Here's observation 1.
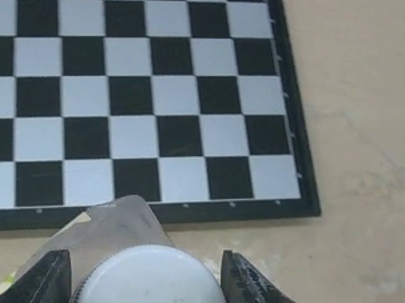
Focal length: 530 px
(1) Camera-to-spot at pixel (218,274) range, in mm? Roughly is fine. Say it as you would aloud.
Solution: three hundred ninety-two millimetres
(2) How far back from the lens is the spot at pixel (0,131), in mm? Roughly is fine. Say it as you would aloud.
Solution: three hundred seventy-nine millimetres
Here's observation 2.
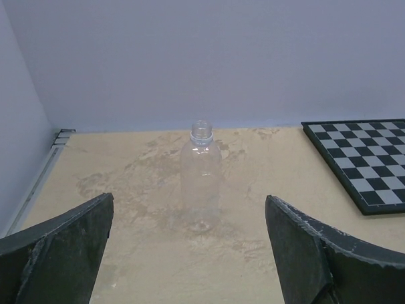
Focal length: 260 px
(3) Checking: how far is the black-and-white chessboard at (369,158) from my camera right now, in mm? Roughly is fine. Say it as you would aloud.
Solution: five hundred ninety-nine millimetres
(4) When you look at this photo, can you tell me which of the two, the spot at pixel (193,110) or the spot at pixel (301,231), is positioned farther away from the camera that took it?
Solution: the spot at pixel (193,110)
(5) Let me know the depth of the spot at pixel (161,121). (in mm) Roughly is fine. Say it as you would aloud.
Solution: seven hundred thirty-five millimetres
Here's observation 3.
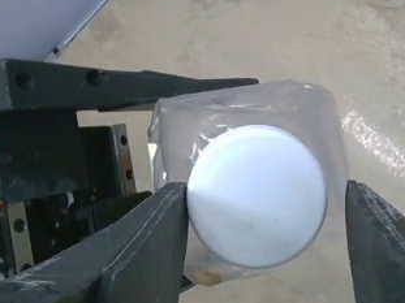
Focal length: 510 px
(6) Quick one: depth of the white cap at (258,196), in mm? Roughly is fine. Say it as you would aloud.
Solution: one hundred thirty-five millimetres
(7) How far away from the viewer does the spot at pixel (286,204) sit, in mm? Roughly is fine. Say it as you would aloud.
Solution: one hundred thirty-four millimetres
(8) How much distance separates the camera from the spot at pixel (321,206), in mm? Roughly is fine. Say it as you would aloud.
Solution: one hundred thirty-three millimetres
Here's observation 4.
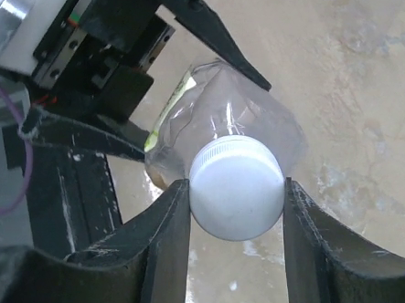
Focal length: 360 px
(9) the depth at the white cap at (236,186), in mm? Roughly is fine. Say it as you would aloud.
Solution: one hundred thirty-six millimetres
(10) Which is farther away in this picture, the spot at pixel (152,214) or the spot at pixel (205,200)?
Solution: the spot at pixel (205,200)
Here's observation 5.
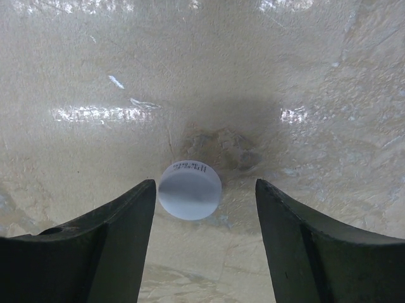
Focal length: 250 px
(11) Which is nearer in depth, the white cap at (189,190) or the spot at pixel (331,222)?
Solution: the spot at pixel (331,222)
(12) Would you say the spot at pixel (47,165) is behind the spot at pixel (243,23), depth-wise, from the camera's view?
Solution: yes
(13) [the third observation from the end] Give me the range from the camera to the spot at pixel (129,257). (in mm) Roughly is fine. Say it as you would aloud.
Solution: ninety-three millimetres
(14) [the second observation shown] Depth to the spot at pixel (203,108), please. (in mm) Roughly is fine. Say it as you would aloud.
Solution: seven hundred twenty-four millimetres
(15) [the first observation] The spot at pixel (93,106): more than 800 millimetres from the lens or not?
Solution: no
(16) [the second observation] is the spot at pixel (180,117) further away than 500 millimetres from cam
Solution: yes
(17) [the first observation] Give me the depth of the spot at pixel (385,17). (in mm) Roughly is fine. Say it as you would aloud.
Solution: five hundred twenty-six millimetres
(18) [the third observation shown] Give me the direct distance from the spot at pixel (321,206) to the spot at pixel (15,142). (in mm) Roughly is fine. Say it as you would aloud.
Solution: one hundred forty-nine millimetres
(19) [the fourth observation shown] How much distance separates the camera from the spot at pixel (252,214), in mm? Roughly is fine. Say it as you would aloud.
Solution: one hundred thirty-eight millimetres
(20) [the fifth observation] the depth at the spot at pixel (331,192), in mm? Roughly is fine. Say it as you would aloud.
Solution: one hundred fifty-nine millimetres
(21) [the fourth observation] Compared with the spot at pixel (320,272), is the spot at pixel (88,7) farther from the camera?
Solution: yes
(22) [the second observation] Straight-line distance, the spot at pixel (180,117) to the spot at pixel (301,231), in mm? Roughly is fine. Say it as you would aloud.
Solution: six hundred fifty-nine millimetres
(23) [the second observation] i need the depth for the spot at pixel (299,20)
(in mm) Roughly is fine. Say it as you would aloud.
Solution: six hundred six millimetres
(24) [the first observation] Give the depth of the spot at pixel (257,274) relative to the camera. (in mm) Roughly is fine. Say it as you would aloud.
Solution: one hundred twenty-four millimetres
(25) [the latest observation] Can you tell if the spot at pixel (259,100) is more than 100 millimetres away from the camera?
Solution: yes
